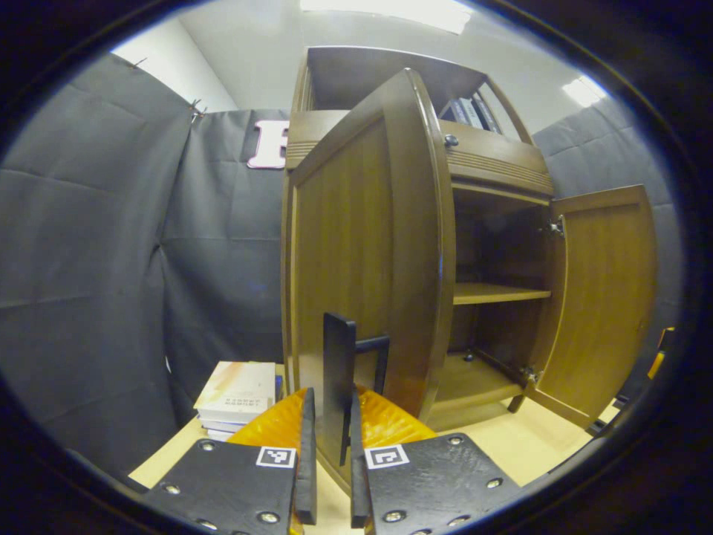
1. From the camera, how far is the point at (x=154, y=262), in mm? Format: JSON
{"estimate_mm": 677}
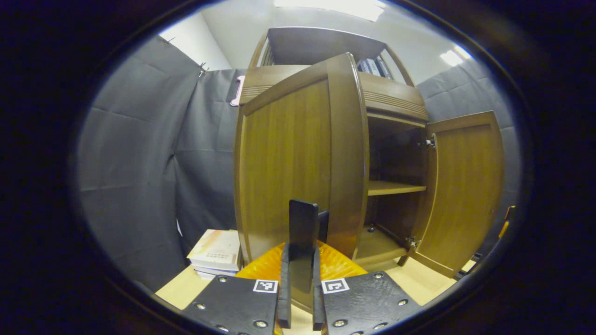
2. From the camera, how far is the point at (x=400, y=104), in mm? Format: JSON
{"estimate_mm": 347}
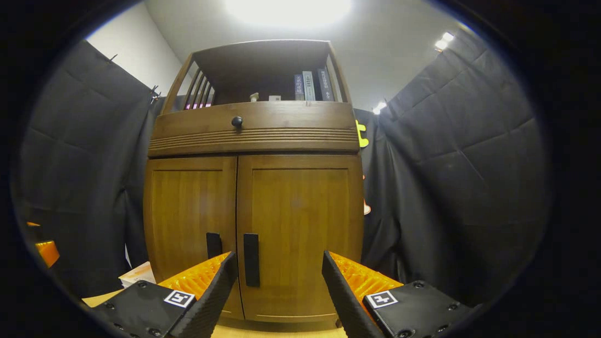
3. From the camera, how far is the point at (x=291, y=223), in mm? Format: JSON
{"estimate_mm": 348}
